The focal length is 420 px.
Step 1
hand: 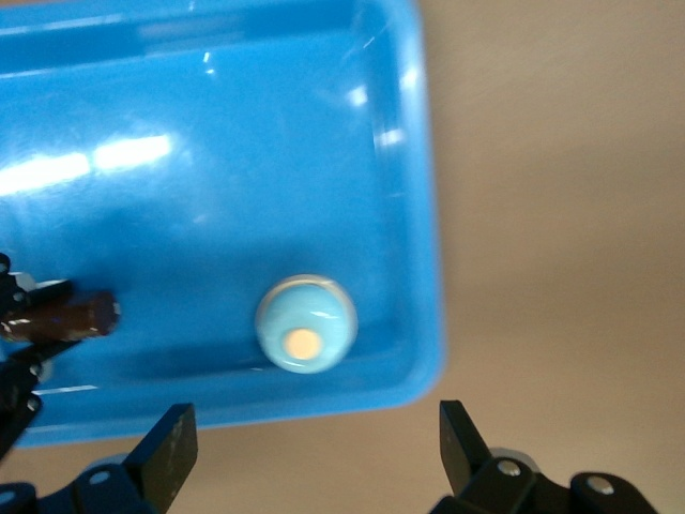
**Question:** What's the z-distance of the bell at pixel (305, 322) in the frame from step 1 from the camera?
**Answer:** 25.0 centimetres

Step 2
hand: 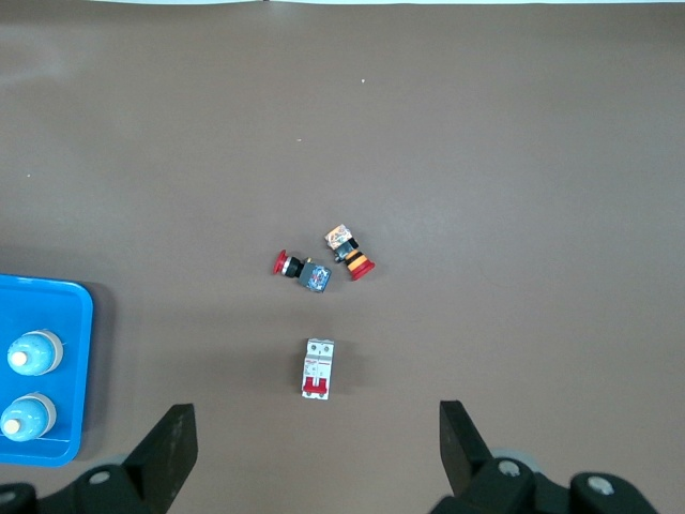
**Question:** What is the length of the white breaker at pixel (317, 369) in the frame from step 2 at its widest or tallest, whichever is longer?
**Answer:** 7.8 centimetres

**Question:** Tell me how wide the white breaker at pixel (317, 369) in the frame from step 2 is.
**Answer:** 3.7 centimetres

